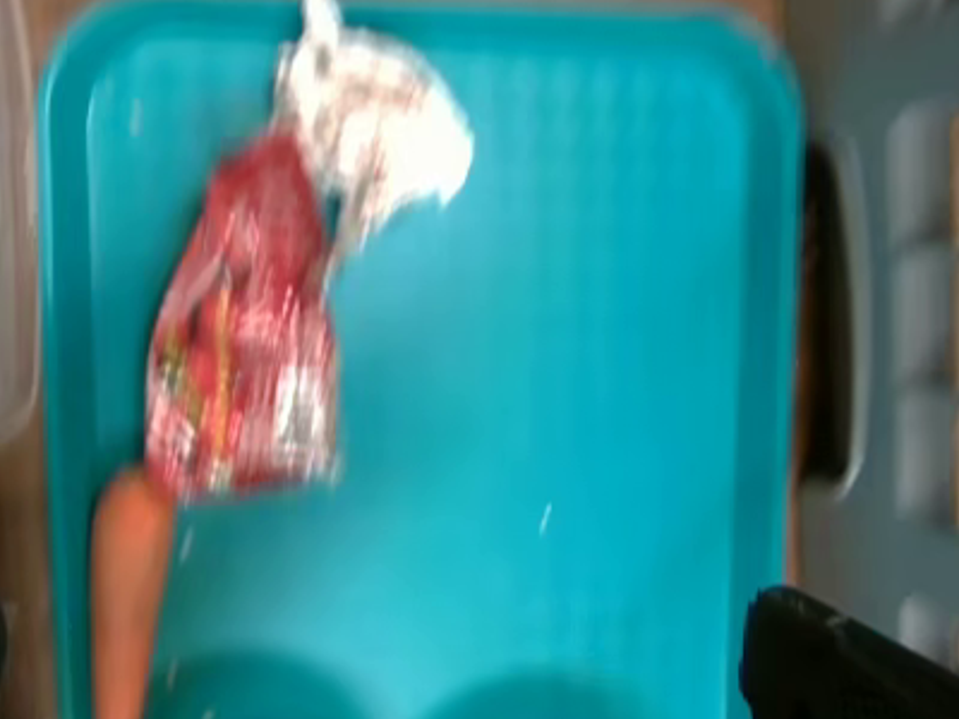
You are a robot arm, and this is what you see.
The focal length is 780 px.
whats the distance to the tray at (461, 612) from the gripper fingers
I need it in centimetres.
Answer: 25.4
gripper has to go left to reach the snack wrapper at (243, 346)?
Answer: Yes.
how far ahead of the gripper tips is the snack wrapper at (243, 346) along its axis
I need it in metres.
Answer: 0.188
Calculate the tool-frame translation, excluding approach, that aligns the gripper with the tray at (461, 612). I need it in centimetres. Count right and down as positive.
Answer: 3.6, 17.9
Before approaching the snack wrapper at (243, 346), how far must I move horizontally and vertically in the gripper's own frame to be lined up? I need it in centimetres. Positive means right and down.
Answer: -4.9, 5.7
